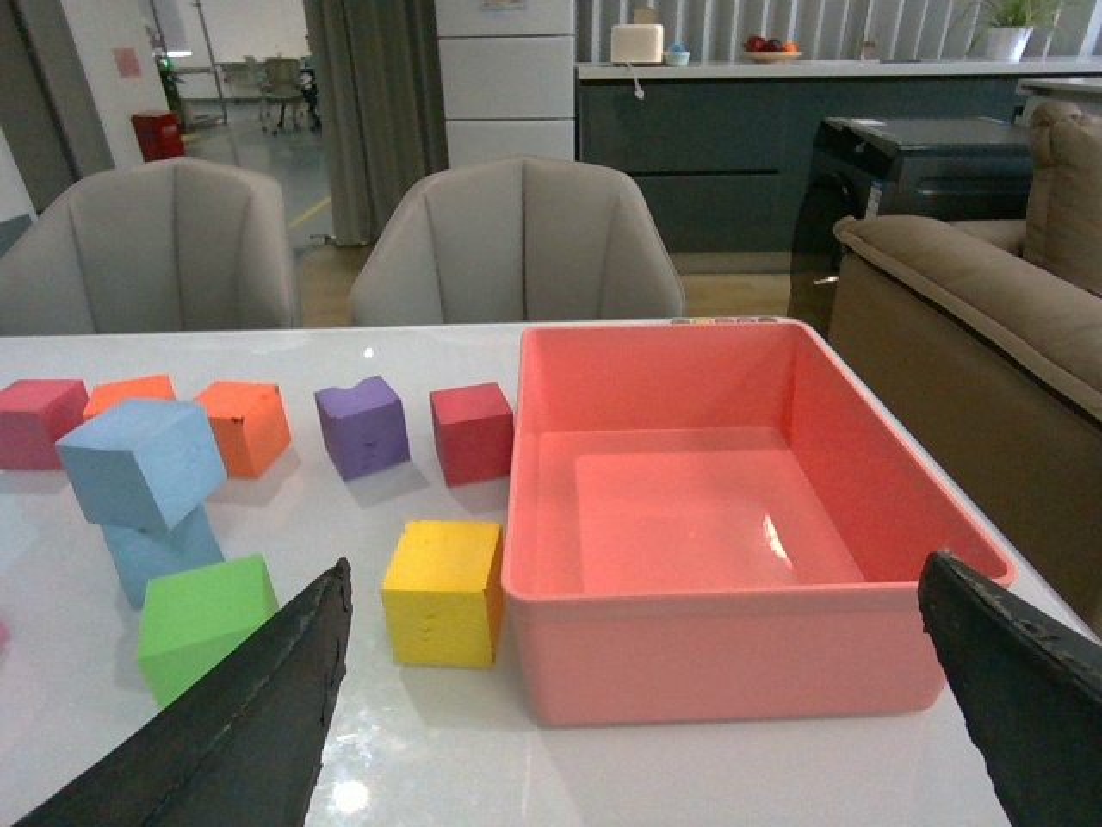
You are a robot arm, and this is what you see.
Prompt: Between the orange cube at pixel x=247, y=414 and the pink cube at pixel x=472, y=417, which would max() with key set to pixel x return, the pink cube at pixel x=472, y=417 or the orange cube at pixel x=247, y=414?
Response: the pink cube

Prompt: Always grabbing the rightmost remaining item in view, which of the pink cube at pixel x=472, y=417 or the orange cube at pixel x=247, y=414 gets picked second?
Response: the orange cube

